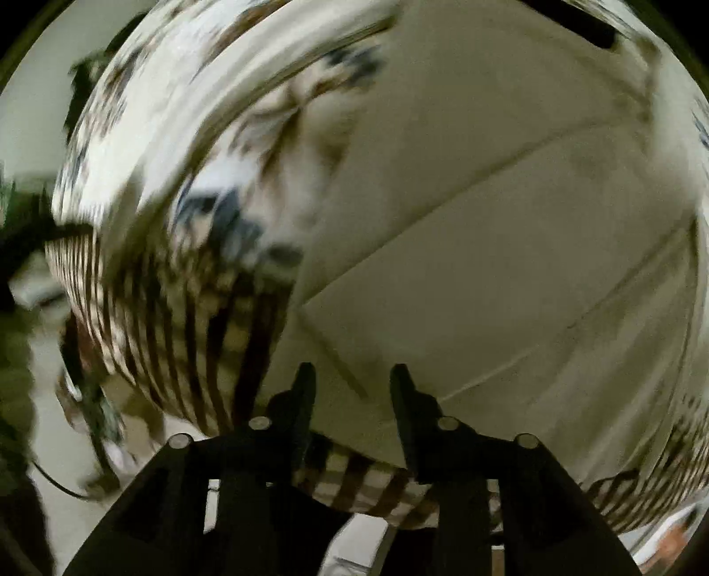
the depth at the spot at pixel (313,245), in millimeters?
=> 121
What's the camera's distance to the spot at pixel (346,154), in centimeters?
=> 11.4
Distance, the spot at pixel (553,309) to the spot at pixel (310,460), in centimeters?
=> 14.2
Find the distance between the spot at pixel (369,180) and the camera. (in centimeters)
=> 11.2
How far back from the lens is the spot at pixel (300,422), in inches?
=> 3.3
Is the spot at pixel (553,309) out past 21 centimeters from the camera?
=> Nope.
